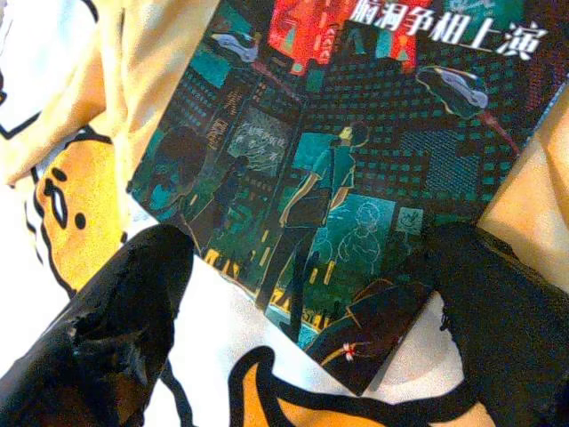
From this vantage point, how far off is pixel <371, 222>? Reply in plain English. The scene depth at pixel <371, 222> is 11.3 cm.
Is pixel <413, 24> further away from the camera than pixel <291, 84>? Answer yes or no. no
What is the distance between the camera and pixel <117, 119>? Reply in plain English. Measured from the camera, pixel <117, 119> is 18.8 cm away.
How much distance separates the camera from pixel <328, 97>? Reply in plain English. Pixel <328, 97> is at a depth of 12.8 cm.
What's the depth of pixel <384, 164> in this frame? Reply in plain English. The camera sees pixel <384, 164> at a depth of 11.2 cm.
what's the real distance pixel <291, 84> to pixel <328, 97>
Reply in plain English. The vector from pixel <291, 84> to pixel <328, 97> has a length of 1.9 cm.
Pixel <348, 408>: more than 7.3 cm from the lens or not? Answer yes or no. yes
